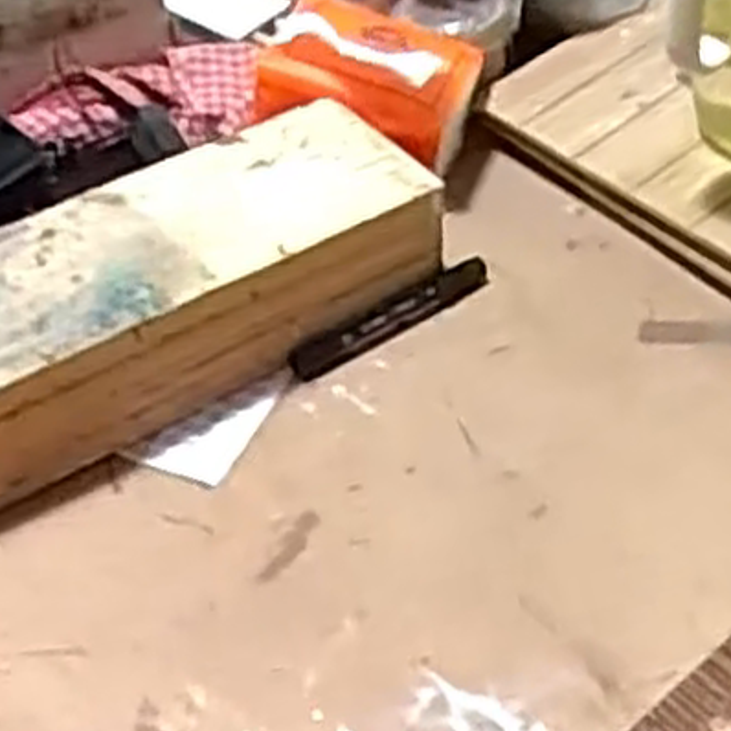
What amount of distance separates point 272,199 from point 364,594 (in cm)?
22.5

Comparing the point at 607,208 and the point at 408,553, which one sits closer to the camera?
the point at 408,553

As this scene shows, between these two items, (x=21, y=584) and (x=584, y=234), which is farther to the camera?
(x=584, y=234)

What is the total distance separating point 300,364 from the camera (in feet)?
2.399

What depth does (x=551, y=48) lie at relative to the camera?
34.38 inches

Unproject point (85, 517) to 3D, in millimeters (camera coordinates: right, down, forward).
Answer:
(-136, 73, 664)

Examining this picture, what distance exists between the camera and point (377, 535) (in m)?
0.652

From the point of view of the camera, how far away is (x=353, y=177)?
740 mm

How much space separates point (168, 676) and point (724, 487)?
0.280m

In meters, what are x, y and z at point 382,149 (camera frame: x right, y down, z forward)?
(0.010, -0.121, 0.756)

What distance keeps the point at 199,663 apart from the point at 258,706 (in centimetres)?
3.3

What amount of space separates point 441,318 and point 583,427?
0.109m

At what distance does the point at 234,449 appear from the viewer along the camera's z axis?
0.690 metres

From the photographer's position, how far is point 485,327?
0.754m

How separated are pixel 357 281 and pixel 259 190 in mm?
72

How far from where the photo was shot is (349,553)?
25.36 inches

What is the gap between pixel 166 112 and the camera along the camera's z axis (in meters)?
0.852

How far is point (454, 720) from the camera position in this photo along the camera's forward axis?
577 mm

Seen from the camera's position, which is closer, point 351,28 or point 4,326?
point 4,326

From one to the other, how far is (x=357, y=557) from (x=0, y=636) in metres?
0.164

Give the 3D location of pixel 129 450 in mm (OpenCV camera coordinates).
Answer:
(-119, 43, 689)
